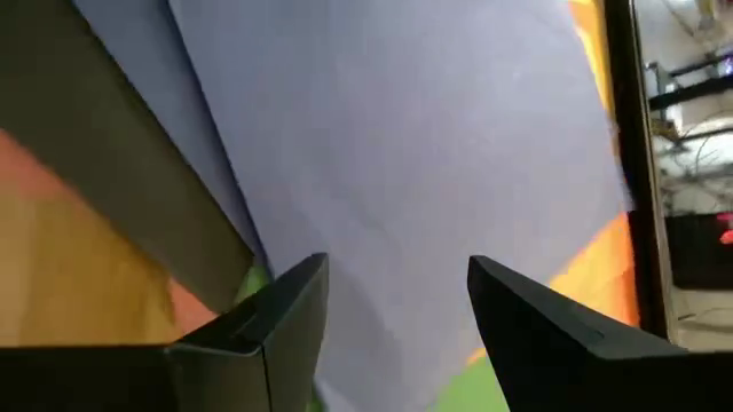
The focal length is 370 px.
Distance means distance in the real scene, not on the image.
Report the point-to-point distance between the spot at (x=566, y=196) and the spot at (x=299, y=326). Tell me briefly.
Answer: Estimated: 10.3 inches.
what is distance between the spot at (x=588, y=284) and the spot at (x=166, y=279)
Tell me briefly.
Answer: approx 11.2 inches
Tell me the distance from the viewpoint to the spot at (x=299, y=326). Tell me briefly.
Answer: I'd estimate 2.9 inches.
depth from camera for the spot at (x=229, y=188)
Tell me briefly.
Answer: Roughly 5.3 inches.
Between the spot at (x=320, y=182) and the spot at (x=624, y=253), what's the distance? Tell me briefly.
Answer: Straight line: 11.9 inches.
Determine whether the spot at (x=624, y=253) is located at a distance greater than 8 inches from the camera.
Answer: Yes.
From where this photo was taken, how far away is the spot at (x=320, y=182)? Tell me briefly.
Answer: It's roughly 6.1 inches from the lens.
